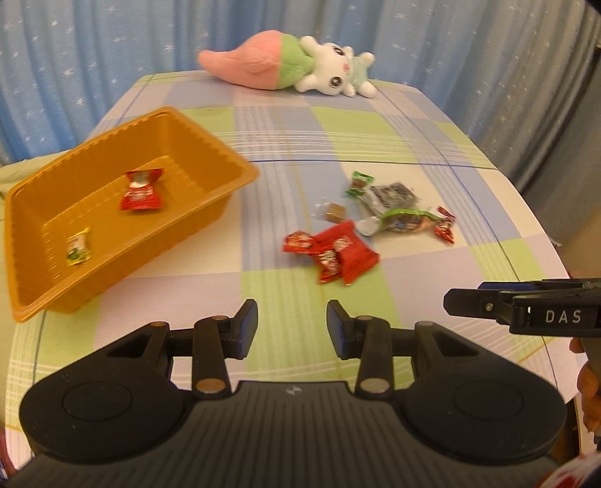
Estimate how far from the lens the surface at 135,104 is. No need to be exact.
Around 0.47 metres
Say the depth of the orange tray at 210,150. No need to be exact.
Around 0.30 metres
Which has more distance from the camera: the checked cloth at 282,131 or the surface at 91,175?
The checked cloth at 282,131
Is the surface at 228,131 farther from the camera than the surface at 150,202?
Yes
